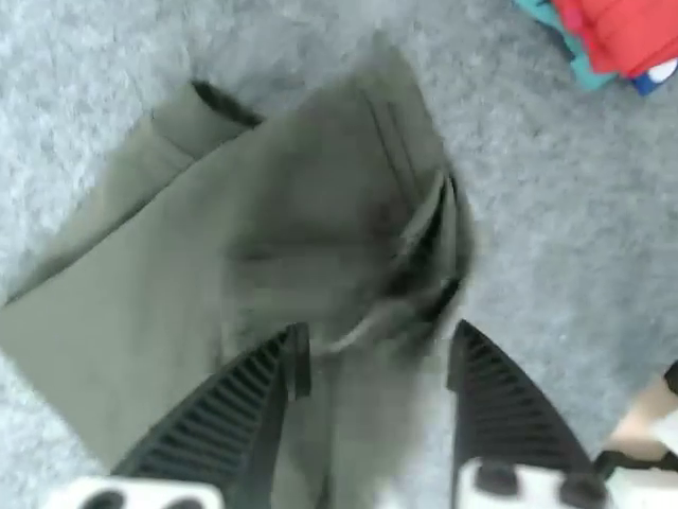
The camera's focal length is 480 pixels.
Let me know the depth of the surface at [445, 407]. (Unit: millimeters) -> 203 millimeters
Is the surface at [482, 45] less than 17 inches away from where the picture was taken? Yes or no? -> yes
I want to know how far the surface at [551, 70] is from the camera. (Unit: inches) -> 7.5 inches
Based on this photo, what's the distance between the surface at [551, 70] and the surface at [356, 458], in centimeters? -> 17.3 centimeters
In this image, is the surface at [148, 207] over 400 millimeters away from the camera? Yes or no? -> no
